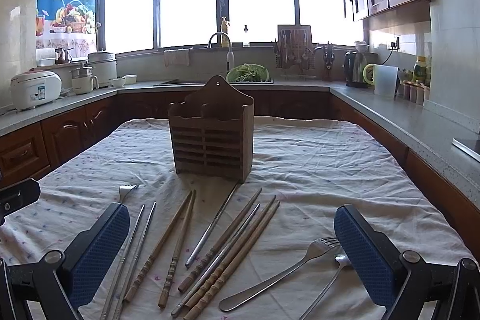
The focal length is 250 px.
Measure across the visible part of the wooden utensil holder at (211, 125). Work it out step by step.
True size ≈ 18.9 cm
Edges: (209, 174), (212, 77)
Size in pixels = √((212 − 209)² + (174 − 77)²) = 97 px
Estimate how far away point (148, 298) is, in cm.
19.7
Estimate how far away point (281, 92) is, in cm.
143.6
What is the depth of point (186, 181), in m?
0.445
